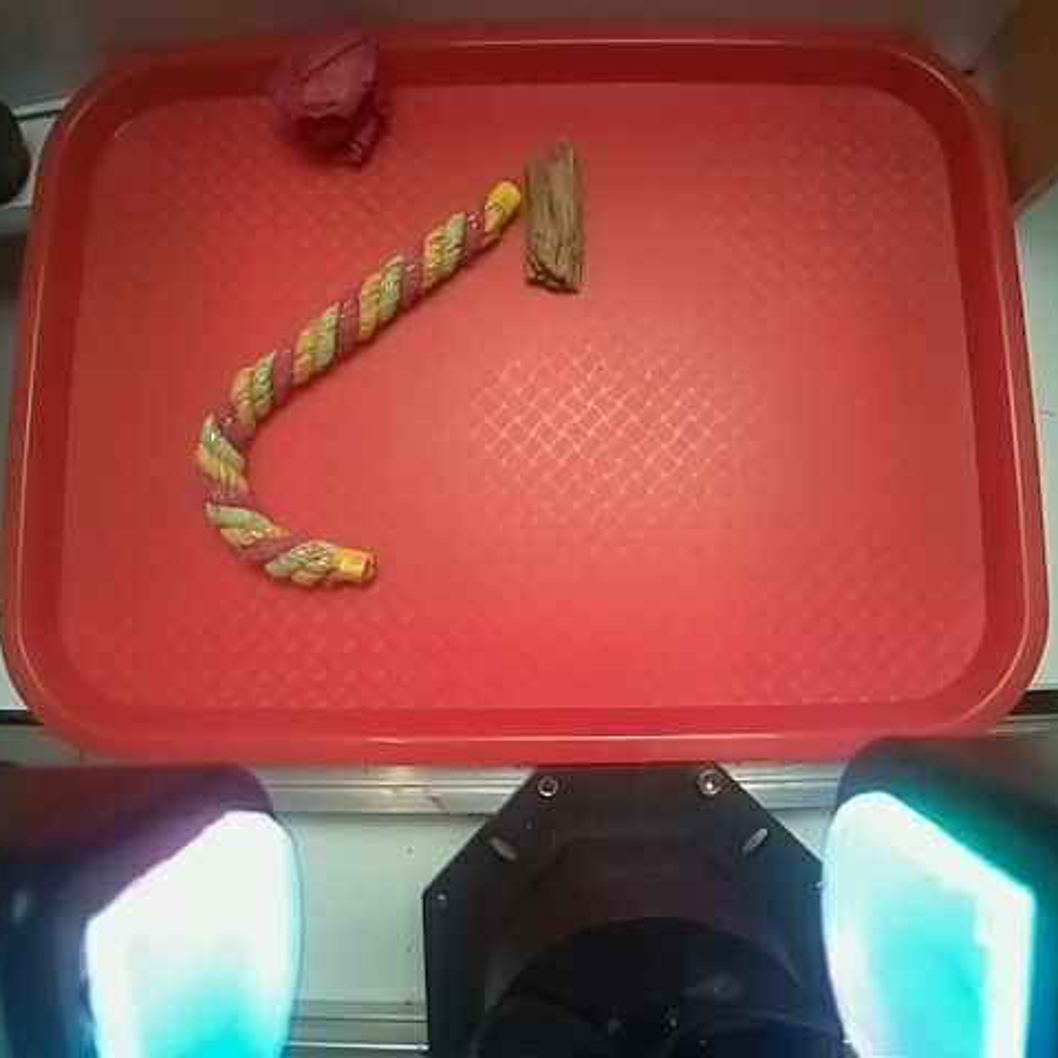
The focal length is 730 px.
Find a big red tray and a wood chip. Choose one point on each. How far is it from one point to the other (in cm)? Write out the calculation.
Big red tray: at (794, 554), depth ≈ 28.6 cm
Wood chip: at (556, 217), depth ≈ 28.7 cm
Gap in the image plane ≈ 16.4 cm
Depth gap = 28.7 - 28.6 = 0.1 cm
Distance = √(gap in the image plane² + depth gap²) = √(16.4² + 0.1²) = 16.4 cm
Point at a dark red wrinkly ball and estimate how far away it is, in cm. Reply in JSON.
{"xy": [327, 93], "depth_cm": 27.7}
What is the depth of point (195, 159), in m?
0.311
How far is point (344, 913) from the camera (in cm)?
28.1
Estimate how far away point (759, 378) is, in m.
0.294
